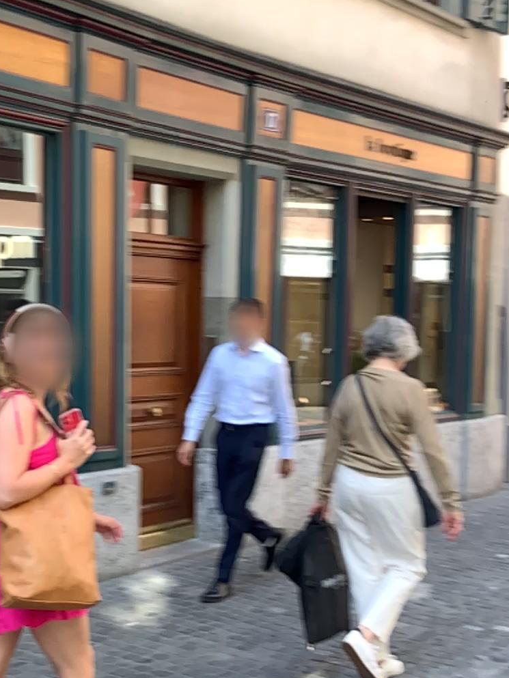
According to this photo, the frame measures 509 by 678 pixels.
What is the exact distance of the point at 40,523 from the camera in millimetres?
3212

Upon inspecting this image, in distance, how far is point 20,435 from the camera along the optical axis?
131 inches

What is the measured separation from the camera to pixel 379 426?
16.1 feet

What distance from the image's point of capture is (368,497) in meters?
4.93

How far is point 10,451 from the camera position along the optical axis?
3324mm

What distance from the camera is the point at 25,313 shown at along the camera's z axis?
3.40m

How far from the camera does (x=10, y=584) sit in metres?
3.21

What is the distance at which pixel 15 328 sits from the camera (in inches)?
135
